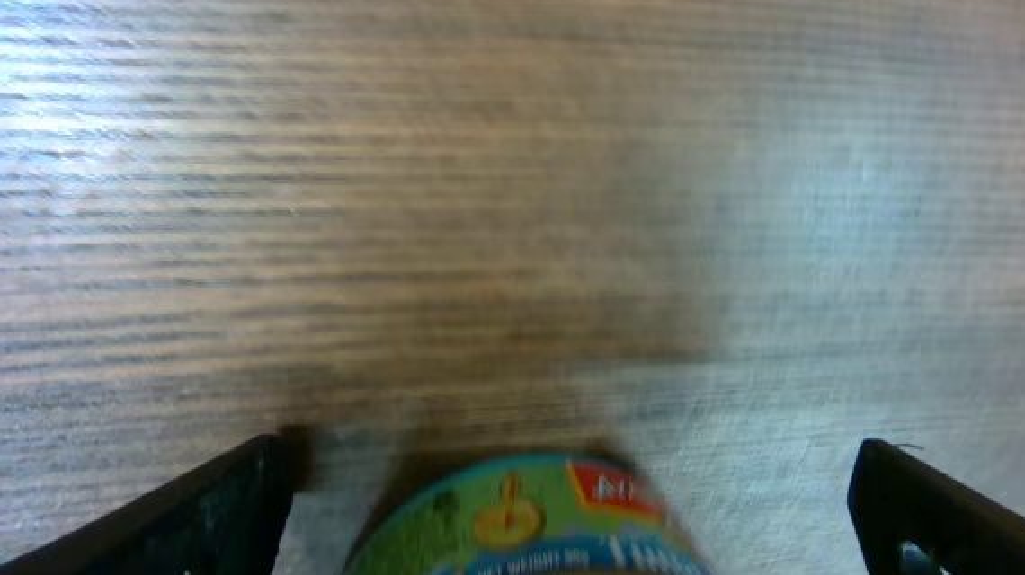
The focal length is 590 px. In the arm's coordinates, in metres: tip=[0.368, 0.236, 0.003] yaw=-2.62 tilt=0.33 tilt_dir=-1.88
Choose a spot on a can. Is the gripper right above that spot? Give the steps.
Can: pixel (525, 514)
Spot straight below the gripper: (568, 465)
Error right in the picture: about -0.008 m
Error up in the picture: about -0.004 m
Picture right, in the arm's axes = (cos(yaw), sin(yaw)) = (cos(-2.62), sin(-2.62)) = (-0.867, -0.498)
Picture up, in the arm's axes = (-sin(yaw), cos(yaw)) = (0.498, -0.867)
Move = error right * picture right + error up * picture up = -0.008 * (-0.867, -0.498) + (-0.004) * (0.498, -0.867) = (0.005, 0.007) m
Target = tip + move = (0.368, 0.236) + (0.005, 0.007) = (0.373, 0.243) m
Distance to move = sqrt(0.005^2 + 0.007^2) = 0.009 m
Lined up (within 0.02 m)? 0.009 < 0.02, so yes
